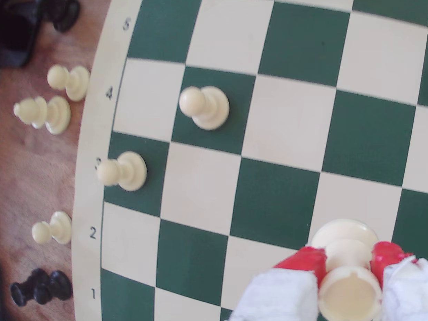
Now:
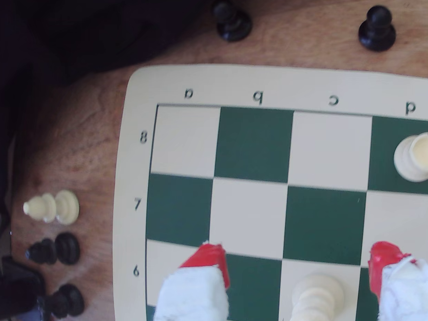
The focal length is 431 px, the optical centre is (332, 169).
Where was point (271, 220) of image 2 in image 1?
out of view
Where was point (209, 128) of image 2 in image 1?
out of view
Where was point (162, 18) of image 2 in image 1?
out of view
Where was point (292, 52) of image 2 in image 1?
out of view
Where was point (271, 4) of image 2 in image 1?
out of view
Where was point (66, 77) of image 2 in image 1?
out of view
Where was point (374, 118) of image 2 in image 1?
out of view
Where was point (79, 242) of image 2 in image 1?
out of view
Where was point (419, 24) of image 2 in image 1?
out of view
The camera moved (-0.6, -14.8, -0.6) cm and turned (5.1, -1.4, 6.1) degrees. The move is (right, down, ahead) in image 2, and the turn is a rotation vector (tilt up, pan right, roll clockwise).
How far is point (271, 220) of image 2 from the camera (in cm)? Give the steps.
In image 1: out of view, so can't triangulate
Estimated depth ~ 20.6 cm
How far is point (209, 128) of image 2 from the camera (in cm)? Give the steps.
In image 1: out of view, so can't triangulate
Estimated depth ~ 21.0 cm
